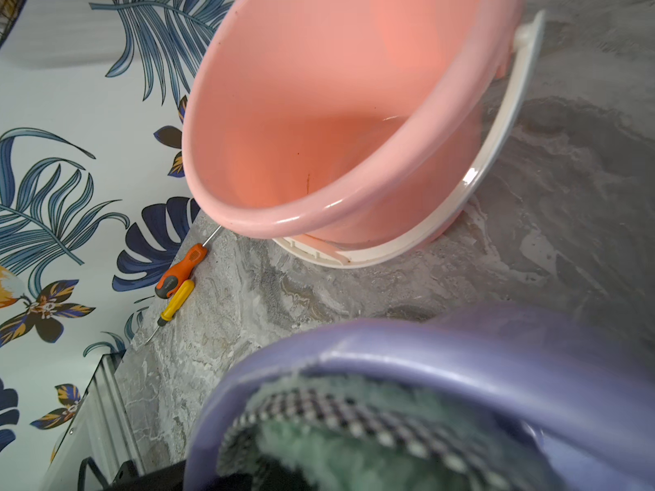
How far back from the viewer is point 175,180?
48.4 cm

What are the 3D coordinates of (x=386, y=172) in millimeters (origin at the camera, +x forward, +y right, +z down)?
(109, 23, -27)

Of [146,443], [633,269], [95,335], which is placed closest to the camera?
[633,269]

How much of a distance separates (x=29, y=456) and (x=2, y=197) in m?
0.461

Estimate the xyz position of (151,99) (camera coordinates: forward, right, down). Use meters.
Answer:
(0.418, -0.275, -0.213)

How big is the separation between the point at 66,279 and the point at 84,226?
8.9 cm

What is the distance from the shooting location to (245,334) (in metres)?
0.353

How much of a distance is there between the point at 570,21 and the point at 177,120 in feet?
1.693

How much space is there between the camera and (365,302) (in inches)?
11.12

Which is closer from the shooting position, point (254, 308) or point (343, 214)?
point (343, 214)

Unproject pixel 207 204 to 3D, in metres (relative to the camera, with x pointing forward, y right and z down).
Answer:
(0.161, -0.071, -0.023)

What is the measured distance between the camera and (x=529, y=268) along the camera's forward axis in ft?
0.729

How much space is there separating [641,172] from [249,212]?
0.277 m

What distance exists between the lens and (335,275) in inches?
12.13

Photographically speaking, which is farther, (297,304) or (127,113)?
(127,113)

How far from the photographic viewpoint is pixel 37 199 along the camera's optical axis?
0.367 meters

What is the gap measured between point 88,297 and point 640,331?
2.214ft

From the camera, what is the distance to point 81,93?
0.359 m

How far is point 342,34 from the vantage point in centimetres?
22.8

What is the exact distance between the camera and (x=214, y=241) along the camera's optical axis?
0.441 metres

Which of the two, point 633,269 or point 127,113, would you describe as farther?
point 127,113

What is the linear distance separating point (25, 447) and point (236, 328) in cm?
49.4

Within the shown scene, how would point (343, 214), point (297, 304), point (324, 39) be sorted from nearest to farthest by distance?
1. point (343, 214)
2. point (324, 39)
3. point (297, 304)
